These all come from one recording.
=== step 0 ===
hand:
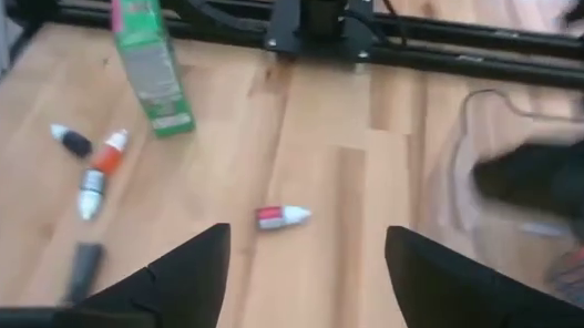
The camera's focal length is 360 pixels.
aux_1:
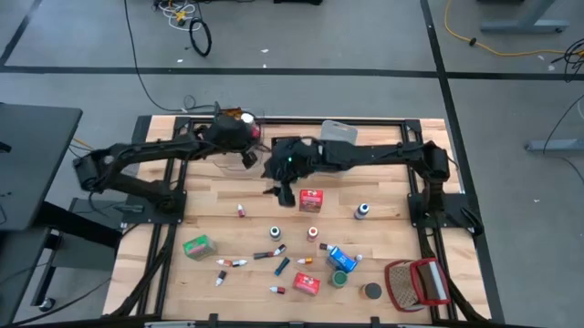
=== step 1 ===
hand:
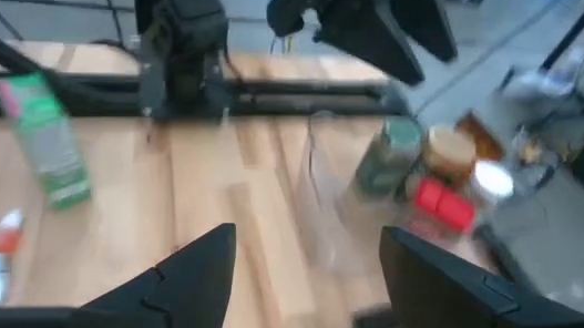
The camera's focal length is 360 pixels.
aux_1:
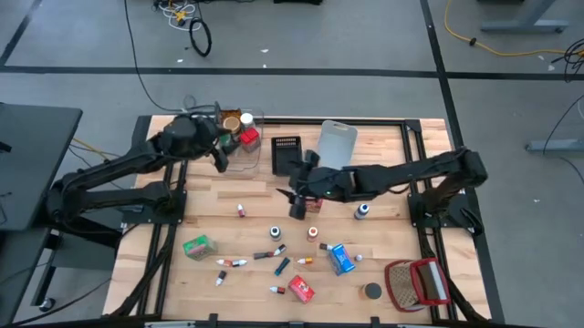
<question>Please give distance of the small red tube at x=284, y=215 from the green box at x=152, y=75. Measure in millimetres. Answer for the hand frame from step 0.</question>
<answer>166 mm</answer>
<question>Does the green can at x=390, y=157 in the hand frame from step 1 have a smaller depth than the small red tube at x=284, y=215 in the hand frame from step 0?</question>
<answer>No</answer>
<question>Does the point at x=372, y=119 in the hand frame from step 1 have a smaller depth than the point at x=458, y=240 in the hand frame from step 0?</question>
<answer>No</answer>
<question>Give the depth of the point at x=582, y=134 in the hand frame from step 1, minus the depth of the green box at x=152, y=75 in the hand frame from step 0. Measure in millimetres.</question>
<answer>2096 mm</answer>
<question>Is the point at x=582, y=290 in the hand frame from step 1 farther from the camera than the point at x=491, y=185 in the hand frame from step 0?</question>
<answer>Yes</answer>
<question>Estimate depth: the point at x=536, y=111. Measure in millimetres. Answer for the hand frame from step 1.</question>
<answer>2613 mm</answer>
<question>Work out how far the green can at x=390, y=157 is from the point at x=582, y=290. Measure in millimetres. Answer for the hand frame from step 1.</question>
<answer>1715 mm</answer>
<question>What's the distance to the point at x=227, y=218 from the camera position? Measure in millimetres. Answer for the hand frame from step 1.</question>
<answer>421 mm</answer>
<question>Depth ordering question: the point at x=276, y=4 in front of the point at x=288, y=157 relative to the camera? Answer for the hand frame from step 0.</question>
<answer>No</answer>
